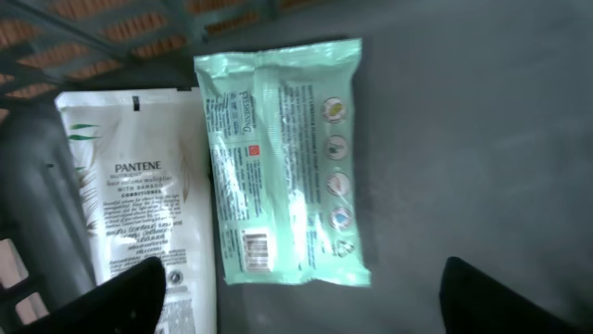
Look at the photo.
**Question:** check: width of the green packet seen at (279, 103) < 4 cm?
**Answer:** no

**Question:** Say the depth of the white packet seen at (134, 129). No need to be exact.
**Answer:** 16 cm

**Question:** Looking at this picture, how long is the green packet seen at (279, 103)? No need to be exact.
**Answer:** 13 cm

